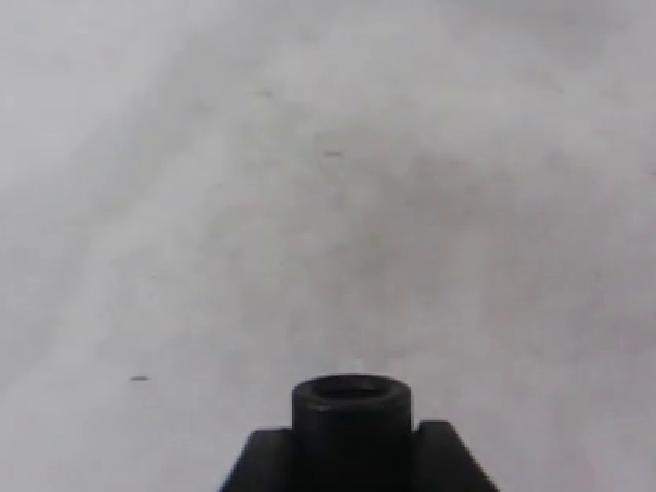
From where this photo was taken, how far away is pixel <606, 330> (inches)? 10.2
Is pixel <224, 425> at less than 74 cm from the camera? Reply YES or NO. YES
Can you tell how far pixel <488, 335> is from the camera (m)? 0.282
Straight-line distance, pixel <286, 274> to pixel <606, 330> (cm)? 13.9
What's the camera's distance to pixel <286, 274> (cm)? 33.8
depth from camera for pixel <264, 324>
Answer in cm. 33.7
